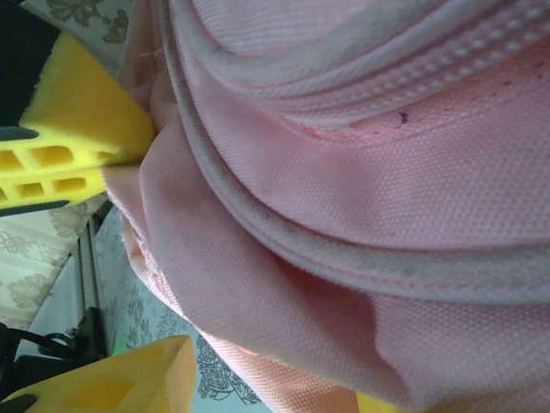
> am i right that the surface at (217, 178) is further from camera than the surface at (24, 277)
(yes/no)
No.
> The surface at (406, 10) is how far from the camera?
About 4.6 centimeters.
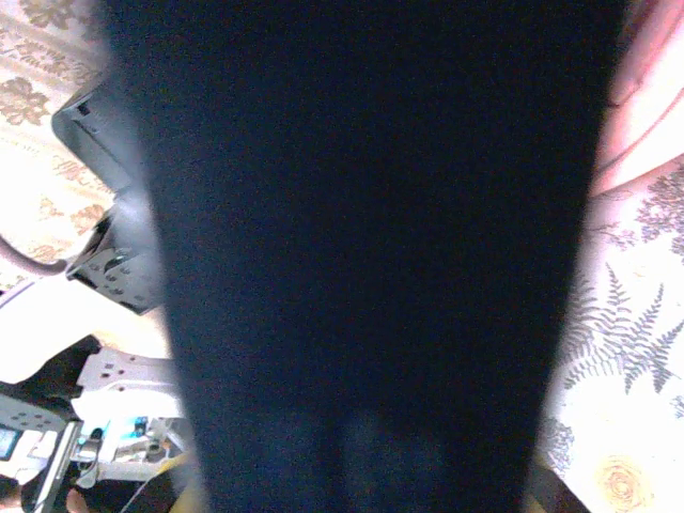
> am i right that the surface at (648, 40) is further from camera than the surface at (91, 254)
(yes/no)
No.
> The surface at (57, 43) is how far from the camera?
About 57.6 centimeters.
